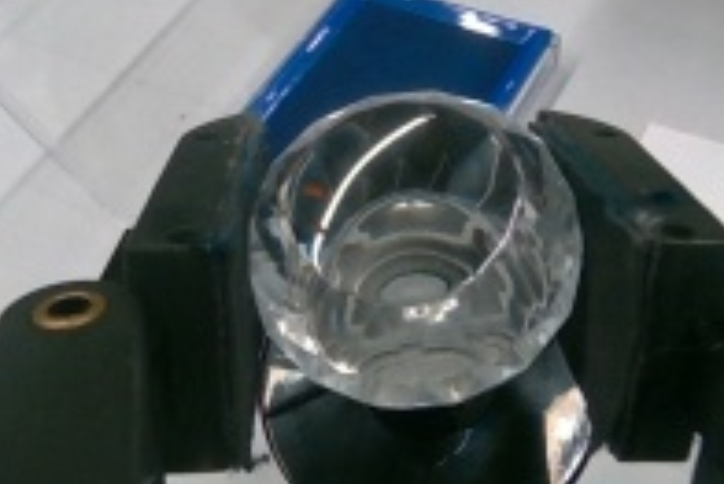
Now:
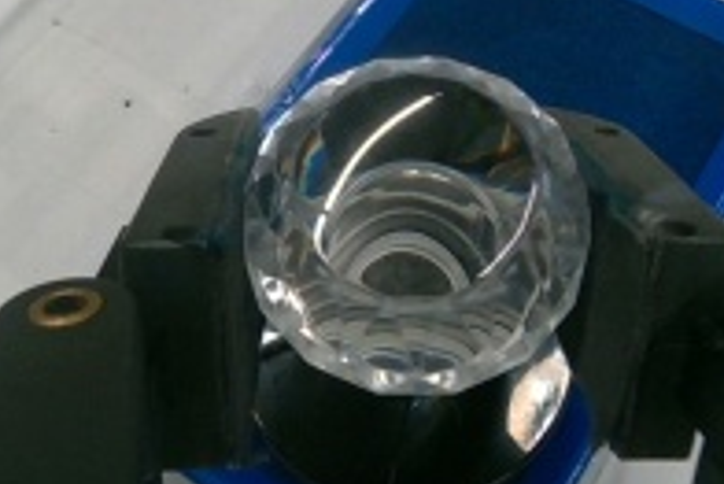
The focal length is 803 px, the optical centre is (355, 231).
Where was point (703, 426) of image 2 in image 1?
on the gripper
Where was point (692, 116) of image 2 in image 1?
[482, 76]
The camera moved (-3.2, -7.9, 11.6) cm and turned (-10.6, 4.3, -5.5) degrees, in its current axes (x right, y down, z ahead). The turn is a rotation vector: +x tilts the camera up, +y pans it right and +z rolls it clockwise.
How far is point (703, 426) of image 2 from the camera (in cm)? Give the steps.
Same point in image 1: it moves with the camera, so can't triangulate
Estimated depth ≈ 8.4 cm
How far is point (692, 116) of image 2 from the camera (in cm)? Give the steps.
Same point in image 1: (482, 76)
Lens distortion: small
With the camera's turn undone = (482, 76) rotated by (10.6, -4.3, 5.5) degrees = (448, -72)
Parallax in x = 448 - 692 = -244 px
Pixels from centre = 448 - 355 = 93 px
Depth = (focal length · move right - pixels from centre · move ahead) / parallax = (803 · (-3.2) - 93 · 11.6) / (-244) = (-2569.6 - 1078.8) / (-244) = -3648.4 / (-244) = 15.0 cm
